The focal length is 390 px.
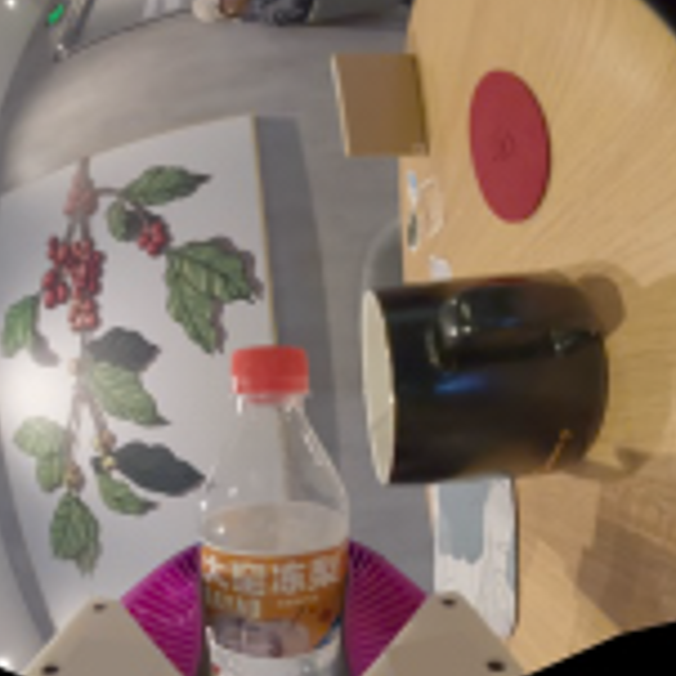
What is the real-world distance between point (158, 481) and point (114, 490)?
0.19 m

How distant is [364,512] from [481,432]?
1205 millimetres

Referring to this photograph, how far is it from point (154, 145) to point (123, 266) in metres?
0.49

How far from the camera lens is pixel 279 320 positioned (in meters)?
1.23

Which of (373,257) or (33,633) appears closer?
(373,257)

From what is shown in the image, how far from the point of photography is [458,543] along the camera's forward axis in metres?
0.31

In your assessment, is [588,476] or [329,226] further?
[329,226]

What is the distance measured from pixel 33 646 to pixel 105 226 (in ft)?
7.00

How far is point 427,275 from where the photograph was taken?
40.3cm

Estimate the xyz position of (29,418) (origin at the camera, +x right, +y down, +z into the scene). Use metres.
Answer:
(-1.175, 0.275, 1.136)

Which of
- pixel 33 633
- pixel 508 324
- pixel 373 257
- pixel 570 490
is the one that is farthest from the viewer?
pixel 33 633

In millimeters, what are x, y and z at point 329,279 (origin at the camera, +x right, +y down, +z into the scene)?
(-25, -187, 1245)

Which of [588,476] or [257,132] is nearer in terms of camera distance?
[588,476]

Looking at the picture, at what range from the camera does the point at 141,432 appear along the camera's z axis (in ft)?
3.77

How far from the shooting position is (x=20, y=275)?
117.3 cm

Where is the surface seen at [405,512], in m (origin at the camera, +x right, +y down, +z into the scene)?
(0.243, 0.573, 1.215)

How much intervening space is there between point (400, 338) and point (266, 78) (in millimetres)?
1589

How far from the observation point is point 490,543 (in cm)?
24.3

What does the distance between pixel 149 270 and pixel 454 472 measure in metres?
1.27

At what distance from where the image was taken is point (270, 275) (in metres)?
1.21

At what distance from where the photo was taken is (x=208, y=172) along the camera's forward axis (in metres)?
1.22

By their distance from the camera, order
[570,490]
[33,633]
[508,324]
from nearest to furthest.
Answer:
1. [508,324]
2. [570,490]
3. [33,633]

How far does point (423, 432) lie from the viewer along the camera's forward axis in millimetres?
133
